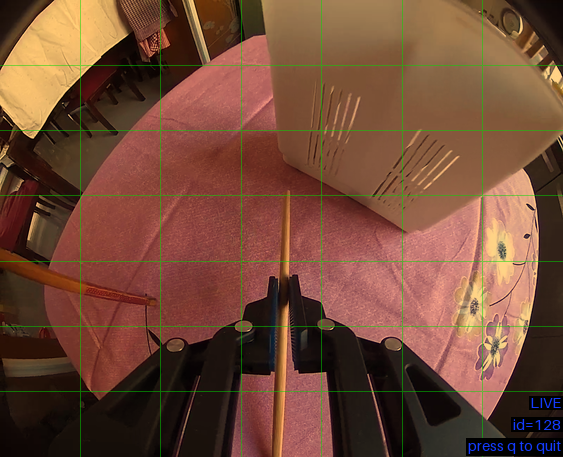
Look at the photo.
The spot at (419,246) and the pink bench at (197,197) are 0.19 m apart.
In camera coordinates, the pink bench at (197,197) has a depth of 0.17 m.
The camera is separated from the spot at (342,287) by 0.15 m.
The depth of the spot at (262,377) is 0.13 m.
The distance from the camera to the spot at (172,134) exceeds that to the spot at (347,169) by 0.07 m.
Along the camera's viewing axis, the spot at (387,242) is 0.15 m out.
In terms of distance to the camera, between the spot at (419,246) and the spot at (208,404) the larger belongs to the spot at (419,246).
